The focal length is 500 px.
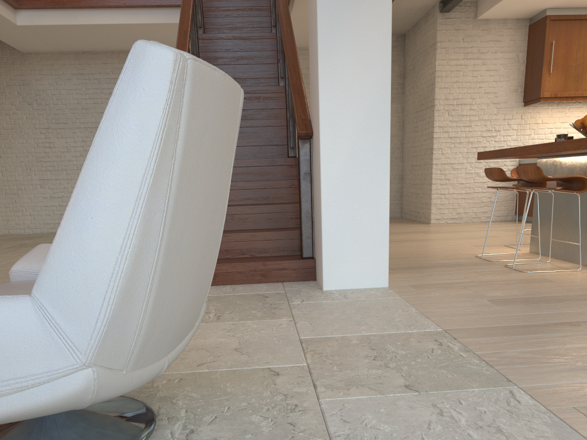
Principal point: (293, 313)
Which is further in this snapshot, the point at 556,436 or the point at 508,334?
the point at 508,334

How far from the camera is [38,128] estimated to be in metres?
8.29

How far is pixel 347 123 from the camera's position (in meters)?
3.10

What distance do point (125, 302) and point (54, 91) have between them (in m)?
8.75

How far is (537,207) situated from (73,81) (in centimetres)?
742

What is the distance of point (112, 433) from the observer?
142 centimetres

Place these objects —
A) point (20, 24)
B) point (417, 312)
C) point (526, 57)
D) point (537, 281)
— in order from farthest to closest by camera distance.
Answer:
point (526, 57)
point (20, 24)
point (537, 281)
point (417, 312)

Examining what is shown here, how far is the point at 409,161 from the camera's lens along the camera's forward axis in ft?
28.0

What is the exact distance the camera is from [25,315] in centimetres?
99

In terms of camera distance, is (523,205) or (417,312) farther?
(523,205)

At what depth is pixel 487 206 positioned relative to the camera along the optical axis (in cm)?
766

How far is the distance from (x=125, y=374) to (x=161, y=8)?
719 cm

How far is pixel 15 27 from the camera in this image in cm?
677

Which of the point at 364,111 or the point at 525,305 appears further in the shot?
the point at 364,111

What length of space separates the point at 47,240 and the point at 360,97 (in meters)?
5.86

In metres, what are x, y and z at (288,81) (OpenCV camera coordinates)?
(-0.05, -2.01, 4.32)

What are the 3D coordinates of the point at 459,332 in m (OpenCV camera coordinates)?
(0.78, 0.09, 2.36)

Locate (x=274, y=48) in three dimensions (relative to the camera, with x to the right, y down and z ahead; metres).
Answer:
(-0.22, -3.06, 5.78)

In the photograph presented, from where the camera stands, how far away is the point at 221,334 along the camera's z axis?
2.45 m

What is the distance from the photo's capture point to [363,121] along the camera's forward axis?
10.2ft

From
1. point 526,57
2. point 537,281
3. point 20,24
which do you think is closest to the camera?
point 537,281

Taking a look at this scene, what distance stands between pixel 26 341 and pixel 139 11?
7257mm

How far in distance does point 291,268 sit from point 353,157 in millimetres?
913
